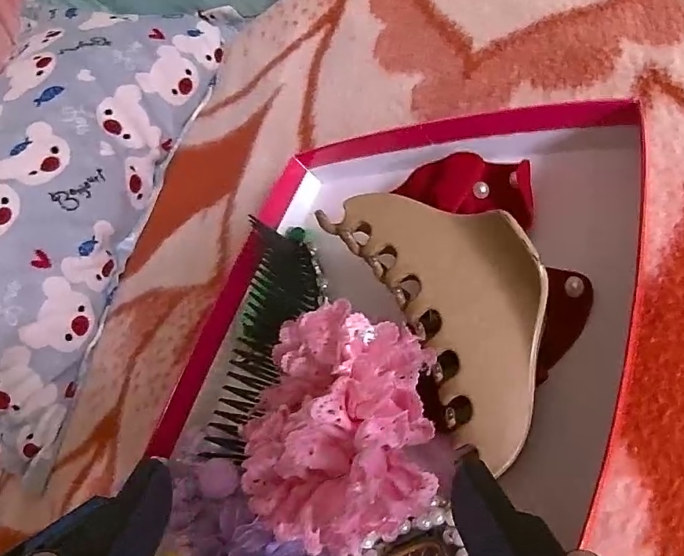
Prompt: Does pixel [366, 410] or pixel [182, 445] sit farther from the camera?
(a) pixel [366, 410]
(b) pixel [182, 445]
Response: (b)

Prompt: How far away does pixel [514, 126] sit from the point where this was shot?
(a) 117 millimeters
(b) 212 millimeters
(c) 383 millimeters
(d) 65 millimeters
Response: (b)

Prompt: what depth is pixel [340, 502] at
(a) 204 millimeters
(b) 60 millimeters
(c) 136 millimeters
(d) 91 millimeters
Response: (c)

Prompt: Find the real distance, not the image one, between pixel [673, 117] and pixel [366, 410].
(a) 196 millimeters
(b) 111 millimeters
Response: (a)

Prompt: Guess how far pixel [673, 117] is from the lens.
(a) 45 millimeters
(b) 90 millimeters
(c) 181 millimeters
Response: (c)

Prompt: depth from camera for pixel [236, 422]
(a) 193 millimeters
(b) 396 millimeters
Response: (a)

